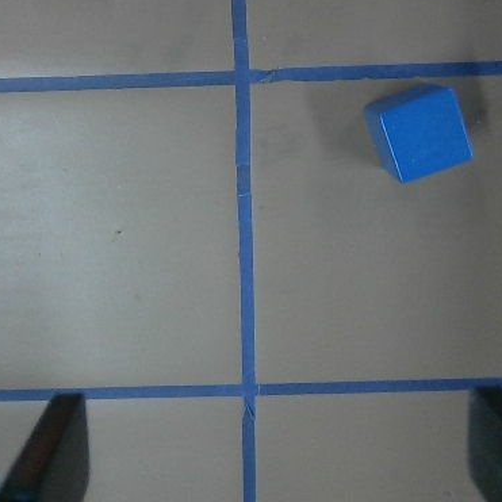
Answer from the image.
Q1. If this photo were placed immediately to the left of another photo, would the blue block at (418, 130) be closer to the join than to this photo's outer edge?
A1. Yes.

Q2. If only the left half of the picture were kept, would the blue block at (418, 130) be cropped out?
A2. Yes.

